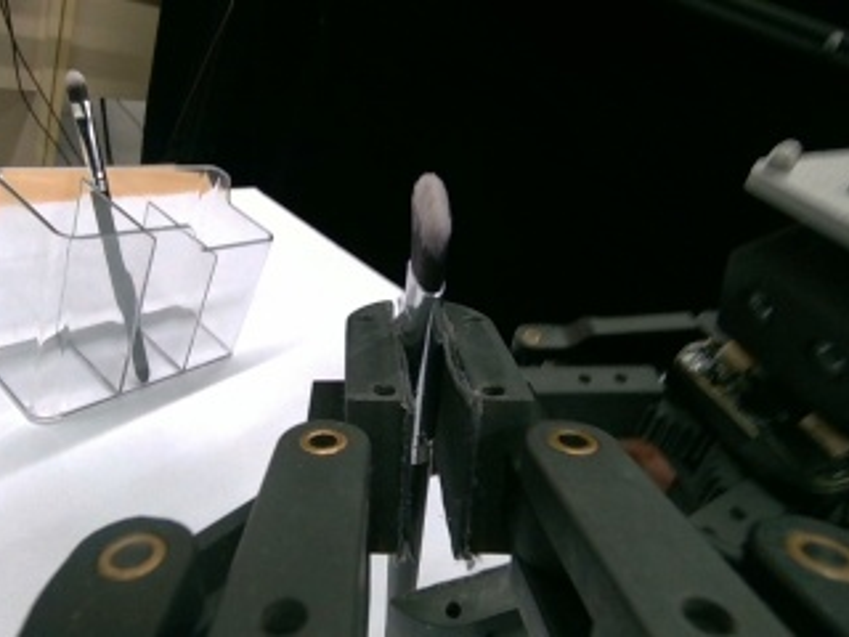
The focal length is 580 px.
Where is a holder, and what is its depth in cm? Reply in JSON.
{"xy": [123, 274], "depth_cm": 25.1}
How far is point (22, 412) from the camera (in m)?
0.27
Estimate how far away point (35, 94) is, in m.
1.41
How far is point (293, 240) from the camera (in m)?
0.54
